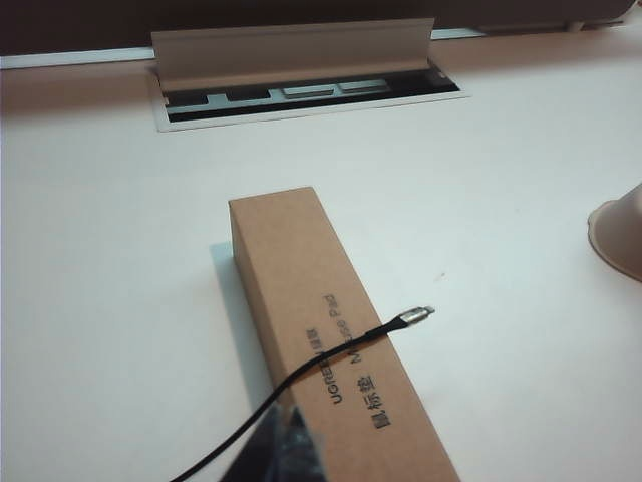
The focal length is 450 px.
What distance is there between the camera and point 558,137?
55.7cm

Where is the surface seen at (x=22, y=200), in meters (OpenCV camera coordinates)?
(-0.265, -0.036, 0.394)

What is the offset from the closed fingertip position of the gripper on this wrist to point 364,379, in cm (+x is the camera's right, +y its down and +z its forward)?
(2.8, 3.7, 15.4)

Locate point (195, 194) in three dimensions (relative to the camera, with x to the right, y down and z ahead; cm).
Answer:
(-12.5, -4.4, 42.3)

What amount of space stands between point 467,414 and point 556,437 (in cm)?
6.0

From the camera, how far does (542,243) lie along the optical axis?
0.430m

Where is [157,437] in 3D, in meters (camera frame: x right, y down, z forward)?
(-0.105, 0.119, 0.279)

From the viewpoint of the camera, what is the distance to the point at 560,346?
1.167ft

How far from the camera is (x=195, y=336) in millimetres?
326

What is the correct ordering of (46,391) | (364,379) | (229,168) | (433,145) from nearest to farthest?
(364,379) < (46,391) < (229,168) < (433,145)

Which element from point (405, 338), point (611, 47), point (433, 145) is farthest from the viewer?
point (611, 47)

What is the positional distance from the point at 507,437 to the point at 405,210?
0.707 ft

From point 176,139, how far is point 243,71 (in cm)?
15.2

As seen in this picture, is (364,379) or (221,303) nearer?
(364,379)

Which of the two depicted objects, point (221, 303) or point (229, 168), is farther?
point (229, 168)

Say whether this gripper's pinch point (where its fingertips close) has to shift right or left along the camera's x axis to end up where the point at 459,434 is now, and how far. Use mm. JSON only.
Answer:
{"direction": "right", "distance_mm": 95}

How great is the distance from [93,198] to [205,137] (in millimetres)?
131

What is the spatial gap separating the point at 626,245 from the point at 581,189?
88 millimetres

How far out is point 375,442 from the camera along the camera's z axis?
0.744 ft

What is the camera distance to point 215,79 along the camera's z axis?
0.559 metres

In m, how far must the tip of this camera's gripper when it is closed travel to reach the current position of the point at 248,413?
0.217

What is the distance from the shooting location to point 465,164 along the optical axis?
501 mm

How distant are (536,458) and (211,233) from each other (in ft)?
0.967

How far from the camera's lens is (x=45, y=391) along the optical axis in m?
0.290

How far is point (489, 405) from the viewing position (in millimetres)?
317

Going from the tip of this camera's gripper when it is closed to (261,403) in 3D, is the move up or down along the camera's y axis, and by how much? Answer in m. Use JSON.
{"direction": "down", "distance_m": 0.068}

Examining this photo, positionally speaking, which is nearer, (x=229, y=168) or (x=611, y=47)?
(x=229, y=168)
